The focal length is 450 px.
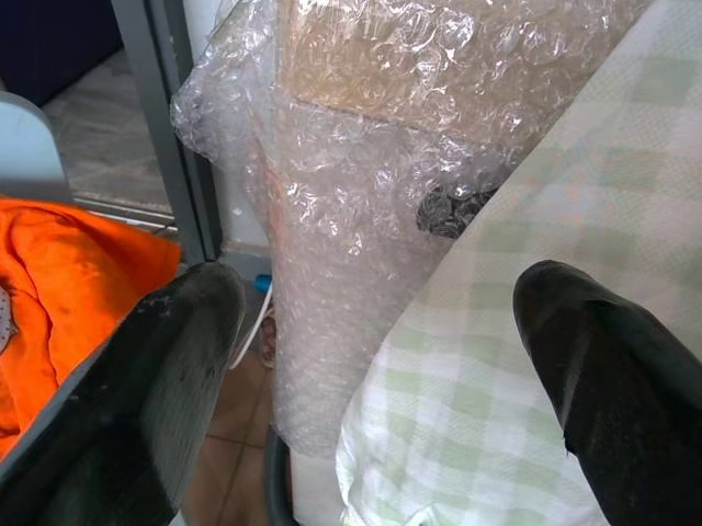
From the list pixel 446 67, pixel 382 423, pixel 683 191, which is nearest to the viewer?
pixel 683 191

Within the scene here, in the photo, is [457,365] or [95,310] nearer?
[457,365]

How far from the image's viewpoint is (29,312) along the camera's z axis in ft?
1.05

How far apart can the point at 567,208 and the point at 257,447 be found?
83.6 centimetres

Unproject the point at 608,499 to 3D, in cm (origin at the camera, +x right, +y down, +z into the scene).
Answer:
(4.2, 3.9, 7.3)

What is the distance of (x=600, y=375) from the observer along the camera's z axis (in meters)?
0.07

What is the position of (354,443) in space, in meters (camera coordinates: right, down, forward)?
(0.000, 0.092, 0.225)

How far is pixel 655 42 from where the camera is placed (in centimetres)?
10.6

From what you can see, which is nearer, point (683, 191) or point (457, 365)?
point (683, 191)

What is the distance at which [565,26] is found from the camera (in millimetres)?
125

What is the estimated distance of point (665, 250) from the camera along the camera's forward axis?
4.81 inches

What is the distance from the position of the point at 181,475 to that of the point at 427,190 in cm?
12.1

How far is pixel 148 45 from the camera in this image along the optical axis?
650 millimetres

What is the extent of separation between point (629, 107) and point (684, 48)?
1.6cm

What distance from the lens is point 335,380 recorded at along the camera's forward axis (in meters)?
0.27

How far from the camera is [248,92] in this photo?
16.9 cm

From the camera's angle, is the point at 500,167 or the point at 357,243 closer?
the point at 500,167

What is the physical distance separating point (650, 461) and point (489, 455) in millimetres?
131

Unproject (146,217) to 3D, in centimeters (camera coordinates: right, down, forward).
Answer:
(-50.1, -10.5, 106.2)

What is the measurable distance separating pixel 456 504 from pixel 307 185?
0.517 feet

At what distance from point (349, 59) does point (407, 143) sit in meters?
0.03

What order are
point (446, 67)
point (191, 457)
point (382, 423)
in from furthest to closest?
point (382, 423) > point (446, 67) > point (191, 457)

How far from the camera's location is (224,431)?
0.85 meters
